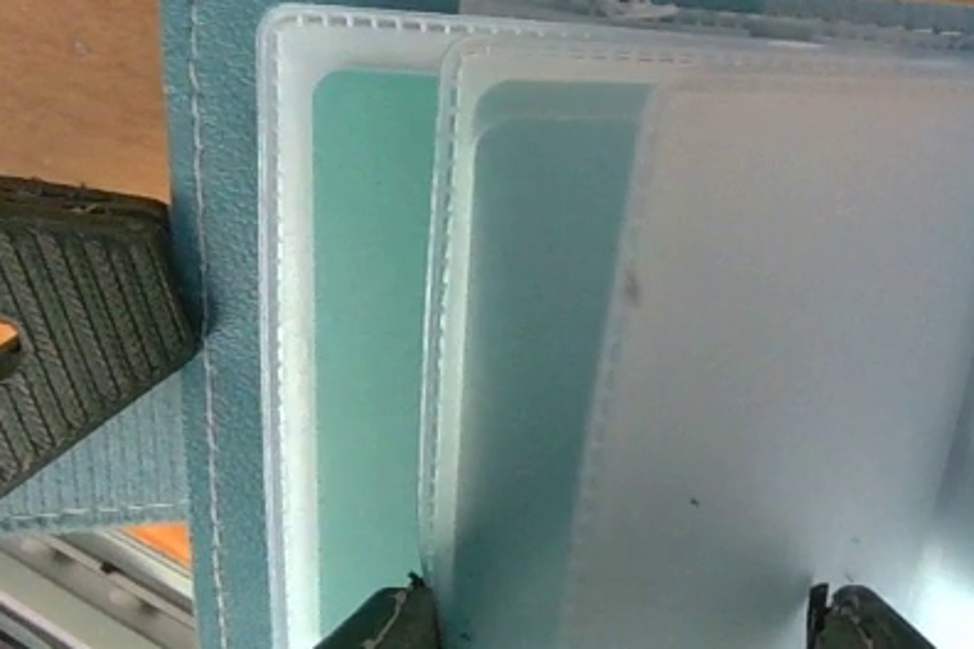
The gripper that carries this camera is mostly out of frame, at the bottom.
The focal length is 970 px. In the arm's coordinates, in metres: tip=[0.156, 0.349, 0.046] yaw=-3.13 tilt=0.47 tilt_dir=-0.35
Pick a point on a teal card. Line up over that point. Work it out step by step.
Teal card: at (370, 330)
Spot straight below the gripper: (626, 637)
Error right in the picture ≈ -0.027 m
Error up in the picture ≈ 0.029 m
Picture right, in the arm's axes = (cos(yaw), sin(yaw)) = (cos(-3.13), sin(-3.13)) = (-1.000, -0.012)
Picture up, in the arm's axes = (-sin(yaw), cos(yaw)) = (0.012, -1.000)
Move = error right × picture right + error up × picture up = -0.027 × (-1.000, -0.012) + 0.029 × (0.012, -1.000) = (0.027, -0.029) m
Target = tip + move = (0.156, 0.349) + (0.027, -0.029) = (0.183, 0.320) m
Distance to move = √(0.027² + (-0.029)²) = 0.040 m
Lined up to begin with (within 0.02 m)? 0.040 ≥ 0.02, so no
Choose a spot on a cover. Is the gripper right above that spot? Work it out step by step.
Cover: at (212, 205)
Spot straight below the gripper: (626, 637)
Error right in the picture ≈ -0.042 m
Error up in the picture ≈ 0.041 m
Picture right, in the arm's axes = (cos(yaw), sin(yaw)) = (cos(-3.13), sin(-3.13)) = (-1.000, -0.012)
Picture up, in the arm's axes = (-sin(yaw), cos(yaw)) = (0.012, -1.000)
Move = error right × picture right + error up × picture up = -0.042 × (-1.000, -0.012) + 0.041 × (0.012, -1.000) = (0.042, -0.040) m
Target = tip + move = (0.156, 0.349) + (0.042, -0.040) = (0.198, 0.309) m
Distance to move = √(0.042² + (-0.040)²) = 0.058 m
Lined up (within 0.02 m)? 0.058 ≥ 0.02, so no
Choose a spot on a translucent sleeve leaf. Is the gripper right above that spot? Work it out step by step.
Translucent sleeve leaf: at (776, 453)
Spot straight below the gripper: (626, 637)
Error right in the picture ≈ 0.012 m
Error up in the picture ≈ 0.020 m
Picture right, in the arm's axes = (cos(yaw), sin(yaw)) = (cos(-3.13), sin(-3.13)) = (-1.000, -0.012)
Picture up, in the arm's axes = (-sin(yaw), cos(yaw)) = (0.012, -1.000)
Move = error right × picture right + error up × picture up = 0.012 × (-1.000, -0.012) + 0.020 × (0.012, -1.000) = (-0.012, -0.020) m
Target = tip + move = (0.156, 0.349) + (-0.012, -0.020) = (0.144, 0.329) m
Distance to move = √((-0.012)² + (-0.020)²) = 0.023 m
Lined up (within 0.02 m)? 0.023 ≥ 0.02, so no
